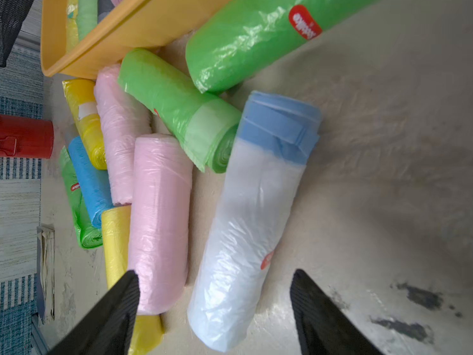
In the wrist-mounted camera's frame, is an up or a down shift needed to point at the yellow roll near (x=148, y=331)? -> Down.
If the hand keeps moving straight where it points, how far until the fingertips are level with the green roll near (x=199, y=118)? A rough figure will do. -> 8 cm.
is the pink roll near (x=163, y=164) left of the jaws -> Yes.
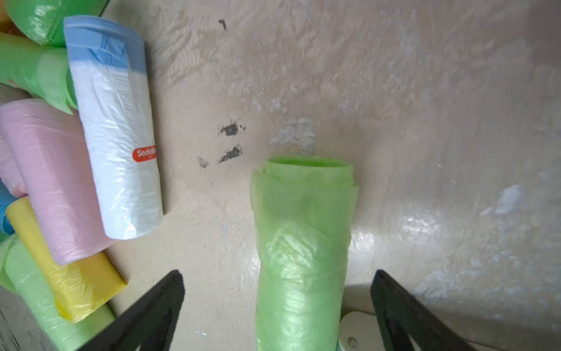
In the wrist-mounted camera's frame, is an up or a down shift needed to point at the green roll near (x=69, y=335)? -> Down.
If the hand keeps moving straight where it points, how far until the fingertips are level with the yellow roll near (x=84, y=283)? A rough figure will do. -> 7 cm.
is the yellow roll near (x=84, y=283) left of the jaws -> Yes.
